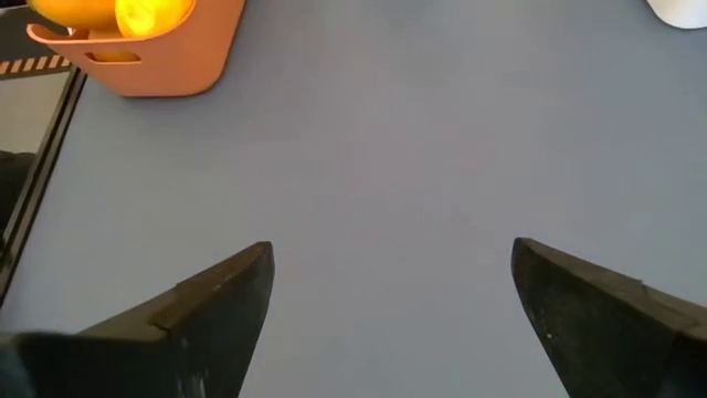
Relative to the camera, point <609, 113> sits at a depth of 11 inches.
The straight-line distance between point <222, 287> and point <244, 73> is 13 inches.
From where the picture was taken, point <394, 74> is about 13 inches away.
The distance from the camera to point <244, 73> is 14 inches.
Between point <667, 290> and point <222, 287>, the one that lies farther from the camera is point <667, 290>.
Subtracting the depth of point <474, 367> from that of point <93, 284> gives 2 inches.
